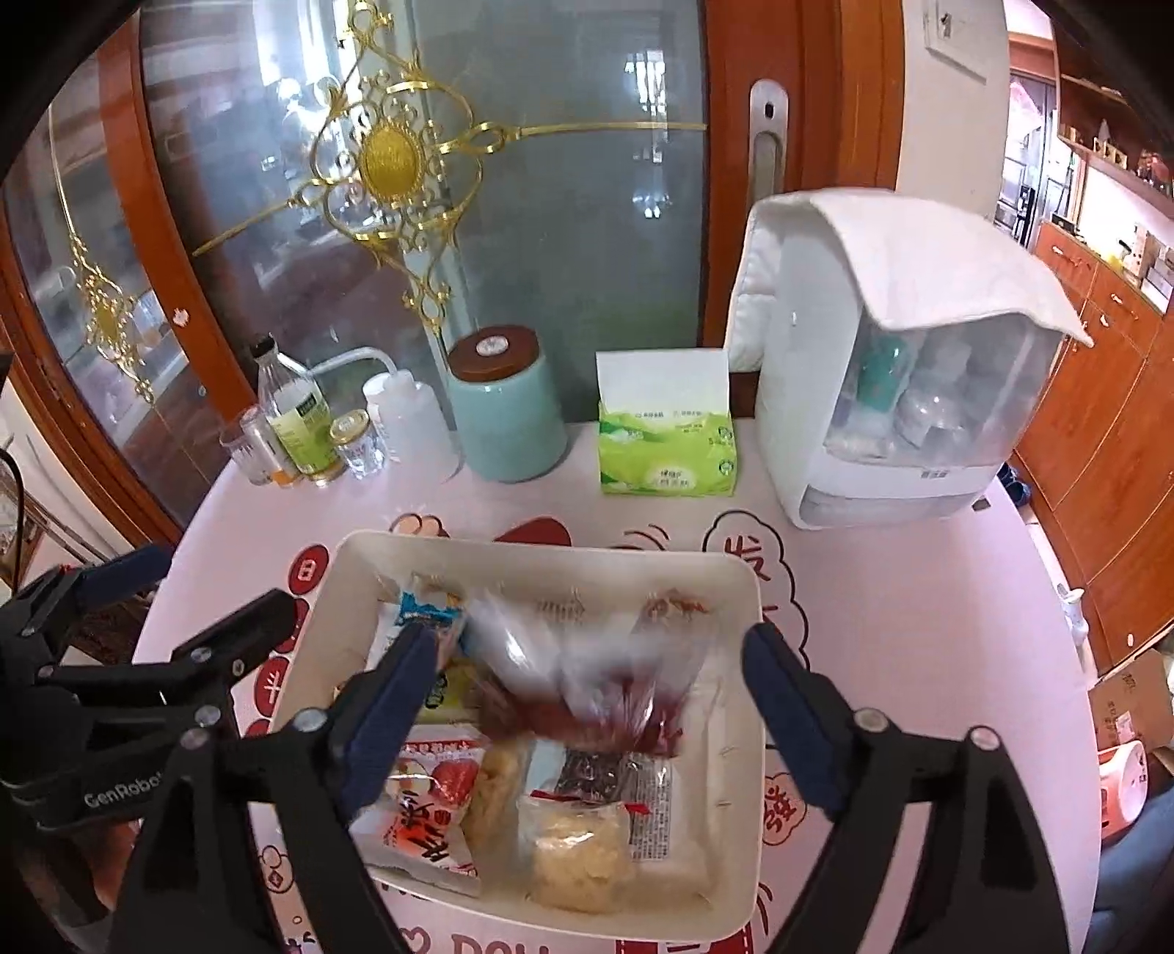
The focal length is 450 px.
wondering how long the teal canister is
Use cm. Digits only. 15.6
Am I right that the teal canister is wider than 20 centimeters? (Y/N) N
Tell me how far into the scene the box at pixel (336, 637) sits, measured from the camera. Use cm. Digits only. 29.7
What is the distance between the box at pixel (336, 637) and the teal canister at pixel (511, 428), measured point to point, in cm? Digits only. 23.9
